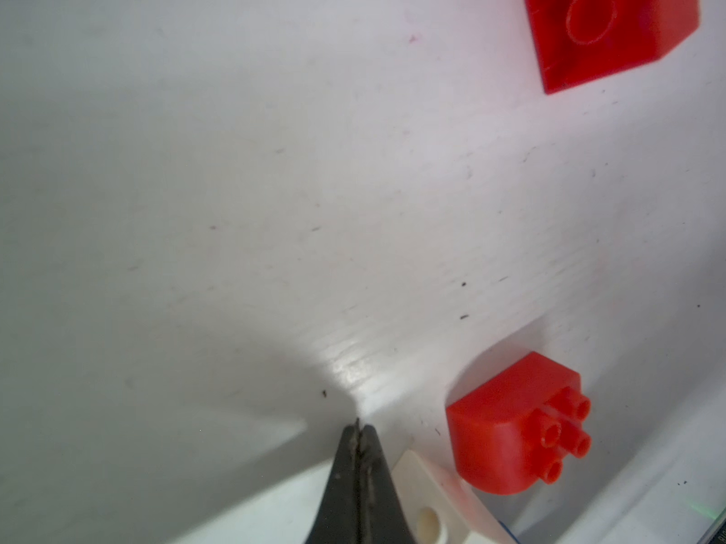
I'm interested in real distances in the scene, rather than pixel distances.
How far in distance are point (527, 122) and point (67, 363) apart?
0.463 feet

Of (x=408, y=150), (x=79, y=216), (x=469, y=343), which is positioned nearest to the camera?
(x=79, y=216)

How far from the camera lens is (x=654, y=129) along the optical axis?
0.132 meters

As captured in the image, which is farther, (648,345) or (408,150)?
(648,345)

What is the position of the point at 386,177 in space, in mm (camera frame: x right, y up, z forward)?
(6, 25, 85)

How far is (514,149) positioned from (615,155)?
5.7cm

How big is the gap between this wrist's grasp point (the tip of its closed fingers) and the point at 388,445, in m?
0.017

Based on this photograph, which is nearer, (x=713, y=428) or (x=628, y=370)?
(x=628, y=370)

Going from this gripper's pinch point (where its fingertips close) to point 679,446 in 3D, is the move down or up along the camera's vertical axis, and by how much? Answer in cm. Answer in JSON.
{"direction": "down", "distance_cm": 6.8}

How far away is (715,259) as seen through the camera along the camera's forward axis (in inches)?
7.21

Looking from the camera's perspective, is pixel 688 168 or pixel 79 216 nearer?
pixel 79 216

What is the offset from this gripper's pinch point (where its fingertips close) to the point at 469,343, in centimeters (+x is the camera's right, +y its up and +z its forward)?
(4.0, 2.5, 1.7)

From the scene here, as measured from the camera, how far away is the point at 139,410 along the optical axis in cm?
7.3

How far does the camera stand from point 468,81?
9.0cm

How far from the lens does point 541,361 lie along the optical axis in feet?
0.404

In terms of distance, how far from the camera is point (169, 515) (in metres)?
0.081

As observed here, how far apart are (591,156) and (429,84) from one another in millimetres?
78

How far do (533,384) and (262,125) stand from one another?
4.77 inches

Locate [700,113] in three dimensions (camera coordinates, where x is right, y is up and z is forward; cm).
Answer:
(16.1, 7.1, 14.5)

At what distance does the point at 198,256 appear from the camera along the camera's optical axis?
71 millimetres

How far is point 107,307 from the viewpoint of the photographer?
66 mm

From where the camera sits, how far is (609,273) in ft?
0.456

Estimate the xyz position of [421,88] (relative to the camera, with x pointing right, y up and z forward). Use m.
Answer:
(0.016, 0.048, 0.084)

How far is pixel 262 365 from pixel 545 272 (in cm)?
10.9

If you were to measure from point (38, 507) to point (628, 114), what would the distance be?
218 mm

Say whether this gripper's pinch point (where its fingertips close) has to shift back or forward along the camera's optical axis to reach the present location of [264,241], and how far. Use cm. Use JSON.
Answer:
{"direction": "back", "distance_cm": 2.0}

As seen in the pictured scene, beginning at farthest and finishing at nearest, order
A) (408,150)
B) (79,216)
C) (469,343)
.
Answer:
(469,343) > (408,150) > (79,216)
